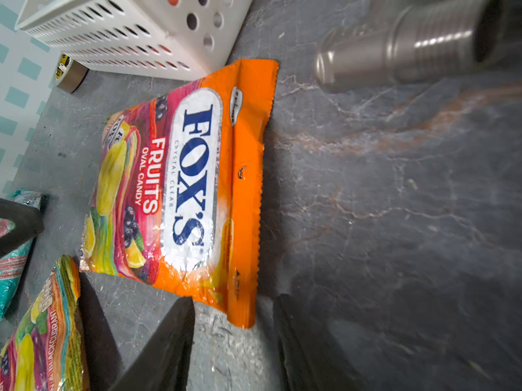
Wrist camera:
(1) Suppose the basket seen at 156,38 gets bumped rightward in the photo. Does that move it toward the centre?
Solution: yes
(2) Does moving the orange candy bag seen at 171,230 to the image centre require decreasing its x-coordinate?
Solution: no
